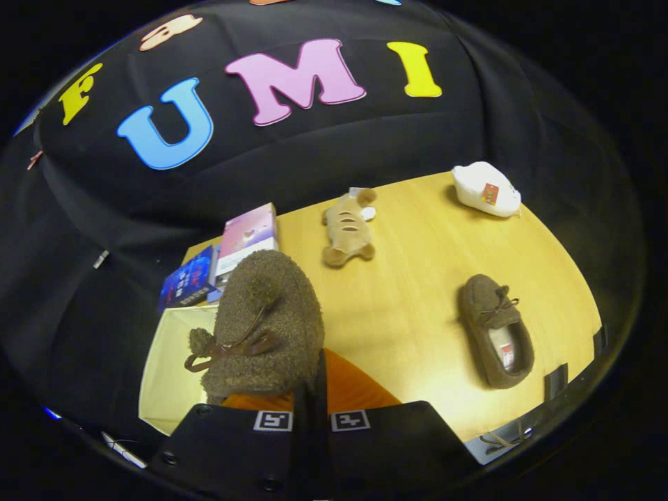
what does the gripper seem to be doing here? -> it seems to be moving a brown fuzzy shoe, maybe to put it in the pale yellow box.
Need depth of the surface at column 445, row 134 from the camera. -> 677 millimeters
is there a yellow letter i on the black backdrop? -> yes, there's a yellow letter i up there.
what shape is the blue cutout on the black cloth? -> it's shaped like the letter u.
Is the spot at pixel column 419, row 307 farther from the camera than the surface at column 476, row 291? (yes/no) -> yes
